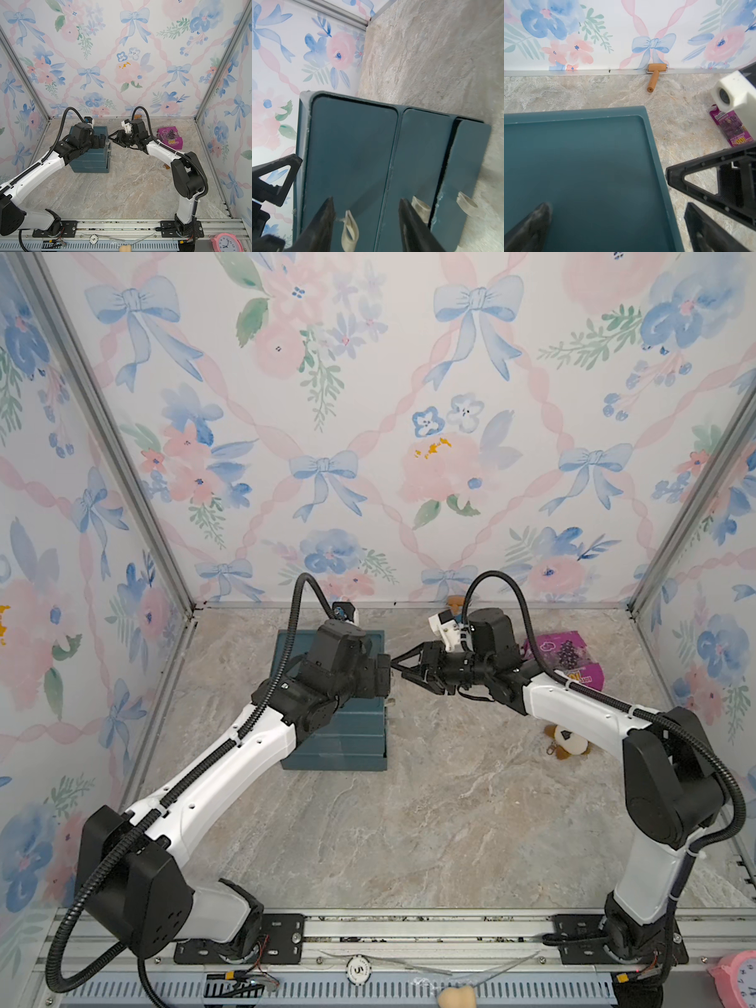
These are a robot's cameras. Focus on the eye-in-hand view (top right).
<question>Which way and how far, on each of its three axes, should the hand travel to reach the wooden roller seen at (655, 73), in m? Digits only. Positive means left and up and forward.</question>
<answer>(-0.123, 0.028, 0.428)</answer>
